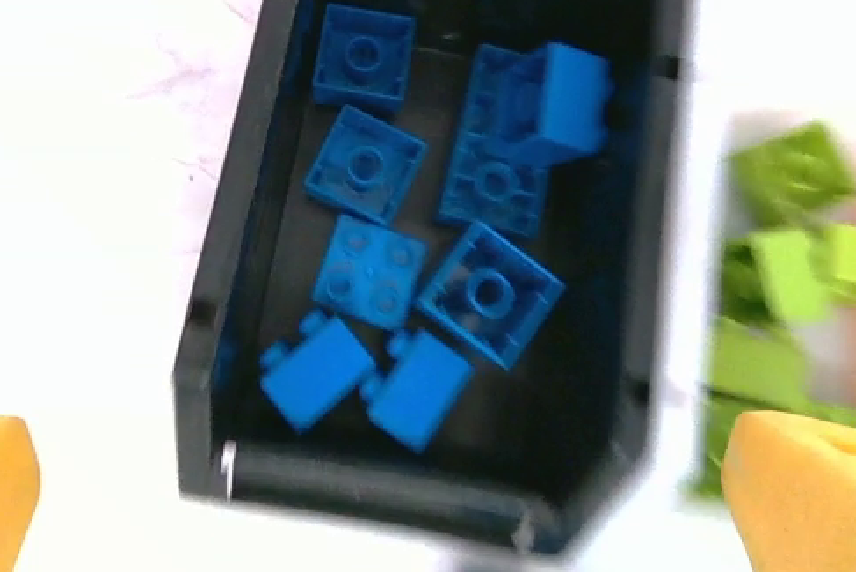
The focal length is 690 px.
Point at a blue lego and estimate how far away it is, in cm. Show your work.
Pixel: (361, 175)
Endpoints: (322, 147), (408, 189)
Size in the image = √((408 - 322)² + (189 - 147)²) = 96 px
Real size ≈ 3.3 cm
Distance from the camera = focal length × real size / size in the image = 690 × 3.3 / 96 = 23.7 cm
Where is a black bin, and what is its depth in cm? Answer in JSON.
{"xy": [536, 444], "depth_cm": 22.6}
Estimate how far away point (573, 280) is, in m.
0.220
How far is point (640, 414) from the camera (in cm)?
17.3
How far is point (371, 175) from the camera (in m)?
0.241
